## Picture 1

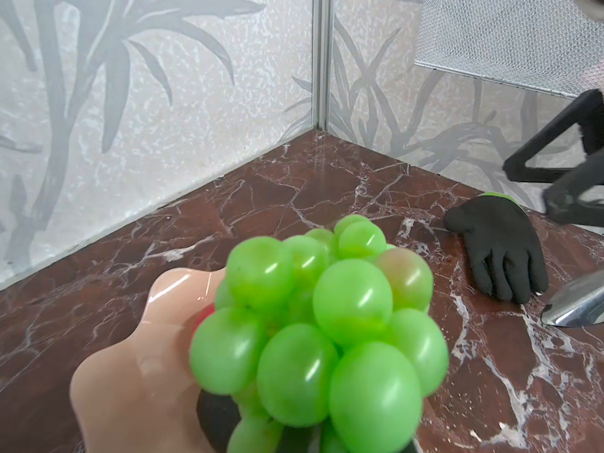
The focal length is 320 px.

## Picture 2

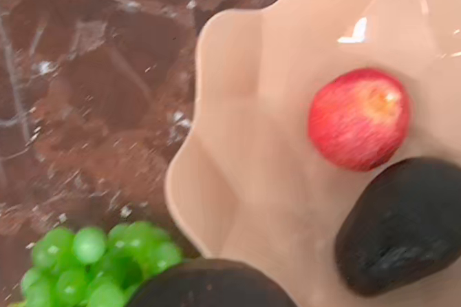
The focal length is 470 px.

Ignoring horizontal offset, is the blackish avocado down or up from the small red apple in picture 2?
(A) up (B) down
(B) down
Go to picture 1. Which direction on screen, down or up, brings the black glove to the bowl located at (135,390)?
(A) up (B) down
(B) down
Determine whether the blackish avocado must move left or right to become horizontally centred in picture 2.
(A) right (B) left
(B) left
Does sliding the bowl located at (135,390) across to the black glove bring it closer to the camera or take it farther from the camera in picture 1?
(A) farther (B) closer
(A) farther
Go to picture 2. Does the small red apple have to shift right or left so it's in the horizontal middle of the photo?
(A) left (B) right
(A) left
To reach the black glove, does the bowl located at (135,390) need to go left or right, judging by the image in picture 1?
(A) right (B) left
(A) right
